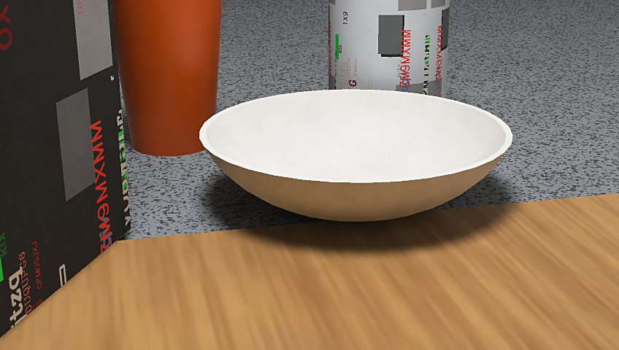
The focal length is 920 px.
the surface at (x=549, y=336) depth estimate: 31.6 cm
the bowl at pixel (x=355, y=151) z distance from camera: 48.3 cm
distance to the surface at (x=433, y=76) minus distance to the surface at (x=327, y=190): 14.3 cm
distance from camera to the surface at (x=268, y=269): 36.7 cm
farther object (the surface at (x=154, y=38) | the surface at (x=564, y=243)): the surface at (x=154, y=38)
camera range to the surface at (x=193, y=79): 49.4 cm
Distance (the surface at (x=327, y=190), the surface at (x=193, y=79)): 15.3 cm
